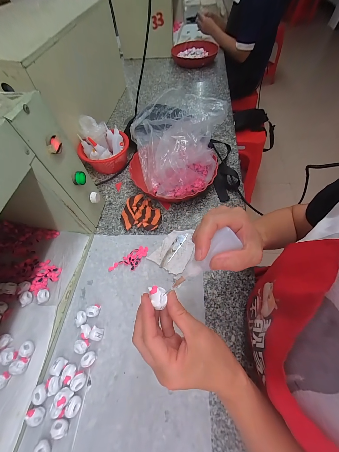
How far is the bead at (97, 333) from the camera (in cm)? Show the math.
Edges: (99, 328), (93, 341)
Physical span ≈ 2.7 cm
Span in pixels = √((99 − 93)² + (341 − 328)²) = 14 px
Focal length ≈ 180 px
Depth = focal length × physical span / span in pixels = 180 × 2.7 / 14 = 34.7 cm
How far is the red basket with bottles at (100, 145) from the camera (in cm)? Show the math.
Edges: (103, 122), (103, 174)
Physical span ≈ 15.9 cm
Span in pixels = 174 − 122 = 52 px
Depth = focal length × physical span / span in pixels = 180 × 15.9 / 52 = 55.0 cm
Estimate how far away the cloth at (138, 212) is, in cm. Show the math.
Edges: (120, 218), (161, 218)
Physical span ≈ 11.0 cm
Span in pixels = 161 − 120 = 41 px
Depth = focal length × physical span / span in pixels = 180 × 11.0 / 41 = 48.3 cm
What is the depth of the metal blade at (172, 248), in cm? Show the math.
Edges: (186, 233), (160, 267)
Physical span ≈ 10.1 cm
Span in pixels = √((186 − 160)² + (267 − 233)²) = 43 px
Depth = focal length × physical span / span in pixels = 180 × 10.1 / 43 = 42.3 cm
